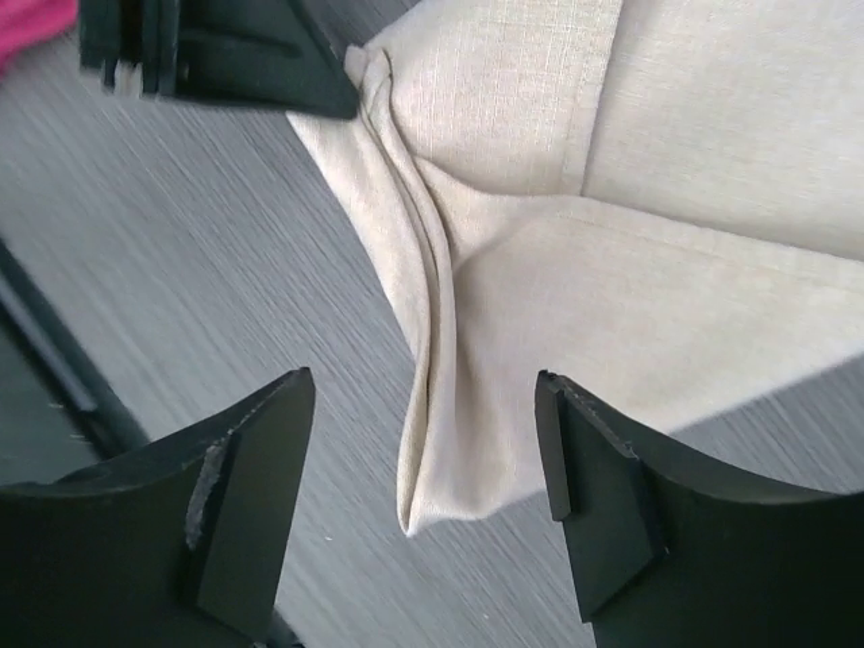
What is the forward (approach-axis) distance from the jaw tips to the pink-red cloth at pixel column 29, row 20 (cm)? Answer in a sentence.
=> The remaining forward travel before the fingers are even with the pink-red cloth at pixel column 29, row 20 is 19.6 centimetres.
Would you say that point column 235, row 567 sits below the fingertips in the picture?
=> Yes.
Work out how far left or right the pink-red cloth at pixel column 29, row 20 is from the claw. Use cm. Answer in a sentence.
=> Lining my fingers up with the pink-red cloth at pixel column 29, row 20 takes a sideways move of 19.7 centimetres left.
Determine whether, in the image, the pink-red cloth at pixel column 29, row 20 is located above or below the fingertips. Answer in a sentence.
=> The pink-red cloth at pixel column 29, row 20 appears above the fingertips in the image.
